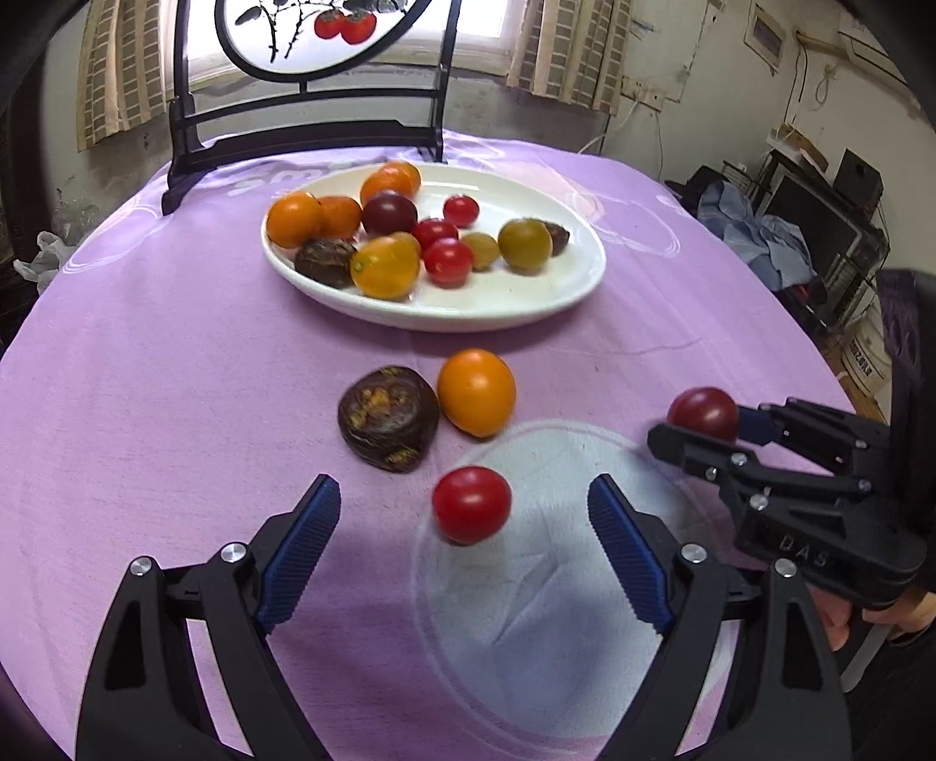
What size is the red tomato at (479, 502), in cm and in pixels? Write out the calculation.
Physical size ~ 3.0 cm
Opposite edges: (433, 514), (511, 495)
Apparent size = sqrt((511 - 433)**2 + (514 - 495)**2) = 80 px
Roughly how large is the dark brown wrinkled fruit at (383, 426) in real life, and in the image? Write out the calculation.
Physical size ~ 4.4 cm
Opposite edges: (360, 458), (421, 376)
Apparent size = sqrt((421 - 360)**2 + (458 - 376)**2) = 102 px
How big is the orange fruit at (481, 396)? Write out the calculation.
Physical size ~ 3.8 cm
Opposite edges: (446, 361), (508, 423)
Apparent size = sqrt((508 - 446)**2 + (423 - 361)**2) = 88 px
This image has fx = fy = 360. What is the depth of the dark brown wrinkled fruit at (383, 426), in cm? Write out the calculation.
Distance = focal length * physical size / apparent size = 360 * 4.4 / 102 = 15.5 cm
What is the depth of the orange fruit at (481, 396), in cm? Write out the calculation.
Distance = focal length * physical size / apparent size = 360 * 3.8 / 88 = 15.5 cm
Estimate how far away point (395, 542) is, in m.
0.131
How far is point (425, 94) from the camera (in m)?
0.329
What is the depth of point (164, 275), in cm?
20.4
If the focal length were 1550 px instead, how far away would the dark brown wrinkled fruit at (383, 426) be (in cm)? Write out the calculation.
Distance = focal length * physical size / apparent size = 1550 * 4.4 / 102 = 66.9 cm
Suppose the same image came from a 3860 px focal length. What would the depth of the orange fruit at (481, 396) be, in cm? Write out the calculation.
Distance = focal length * physical size / apparent size = 3860 * 3.8 / 88 = 166.7 cm
